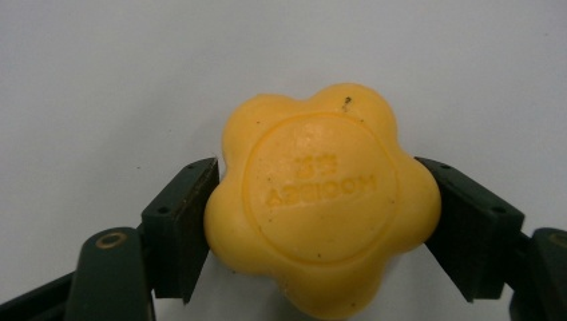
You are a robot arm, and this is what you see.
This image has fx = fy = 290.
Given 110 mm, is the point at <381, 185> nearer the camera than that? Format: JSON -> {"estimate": true}
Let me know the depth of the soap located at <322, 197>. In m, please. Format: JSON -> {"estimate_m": 0.063}
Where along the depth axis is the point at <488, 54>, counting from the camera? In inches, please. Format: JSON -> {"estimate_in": 4.6}
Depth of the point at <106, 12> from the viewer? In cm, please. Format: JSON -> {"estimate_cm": 12.8}
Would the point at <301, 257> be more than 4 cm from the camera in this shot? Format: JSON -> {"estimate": true}
